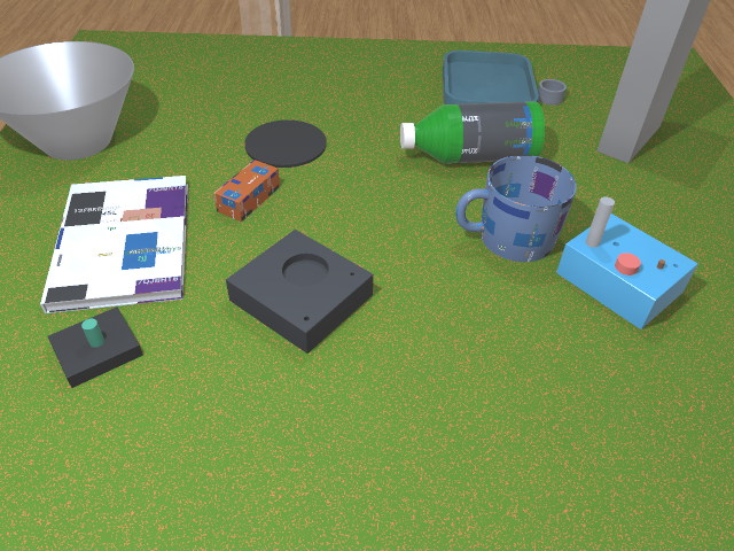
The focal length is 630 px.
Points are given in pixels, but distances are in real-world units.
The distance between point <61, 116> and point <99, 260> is 0.177 metres.
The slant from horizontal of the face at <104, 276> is 0 degrees.
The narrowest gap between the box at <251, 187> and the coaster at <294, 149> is 0.028 metres.
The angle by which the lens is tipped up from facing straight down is 45 degrees.
